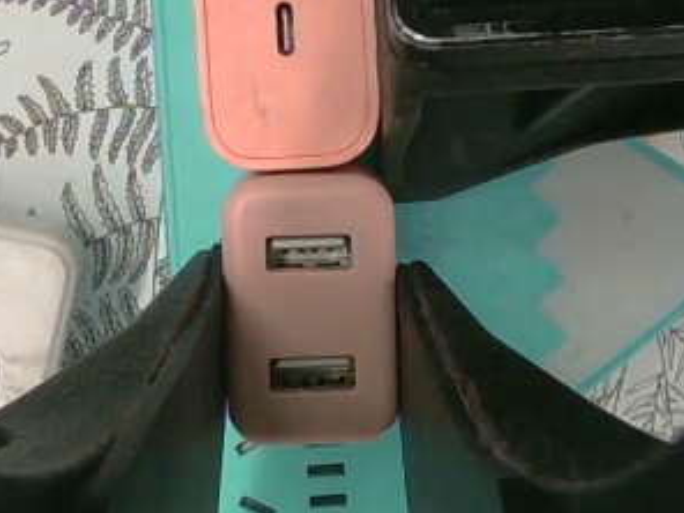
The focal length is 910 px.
Depth of point column 410, row 190 minus depth of point column 132, row 396? [inches] Round it. approximately 3 inches
Out of point column 331, row 229 and point column 155, row 123, which one is the farther away? point column 155, row 123
Determine whether point column 155, row 373 is positioned farther from the camera than point column 331, row 271. Answer yes or no. no
Work out how far point column 155, row 373 is from point column 410, row 190. [inches] Round it. approximately 3 inches
Let me know the depth of point column 638, row 95. [inches] Round it. approximately 5 inches
How far are point column 331, row 229 and point column 638, row 95 from each other? [inches] Round it. approximately 2 inches
